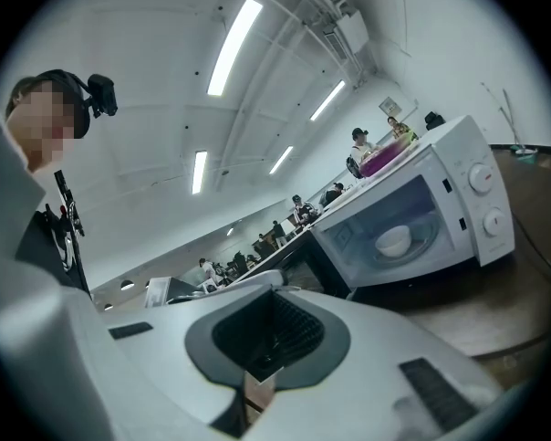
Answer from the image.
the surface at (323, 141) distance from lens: 372 centimeters
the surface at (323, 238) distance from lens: 38 centimeters
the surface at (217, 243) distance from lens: 458 centimeters
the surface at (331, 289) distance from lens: 36 centimeters
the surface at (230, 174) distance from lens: 395 centimeters
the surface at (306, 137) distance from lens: 393 centimeters
